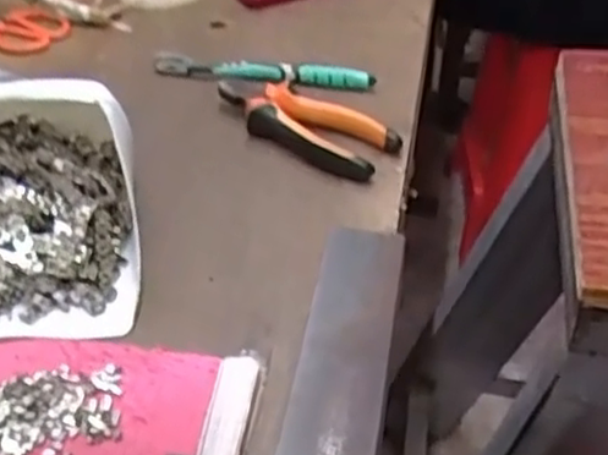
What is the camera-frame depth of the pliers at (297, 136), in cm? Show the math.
Opposite edges: (217, 84), (399, 152)
Actual size across the view: about 14.8 cm
Size in pixels = sqrt((399 - 217)^2 + (152 - 84)^2) = 194 px
Focal length: about 840 px
Depth = focal length * actual size / size in pixels = 840 * 14.8 / 194 = 64.1 cm
